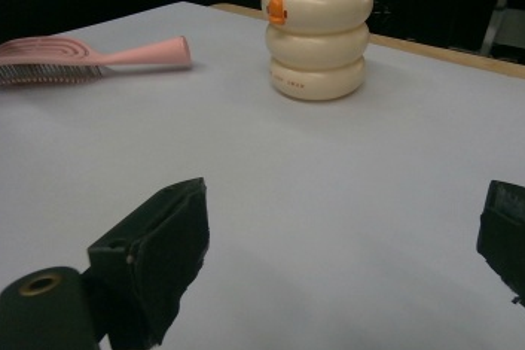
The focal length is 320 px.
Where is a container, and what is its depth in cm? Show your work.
Position in the image: (317, 48)
Edges: (269, 50), (363, 50)
Span in pixels = 363 - 269 = 94 px
Physical span ≈ 8.8 cm
Depth = focal length · physical span / span in pixels = 320 · 8.8 / 94 = 30.0 cm
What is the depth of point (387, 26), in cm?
178.1
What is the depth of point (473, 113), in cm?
30.1
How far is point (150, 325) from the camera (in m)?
0.06
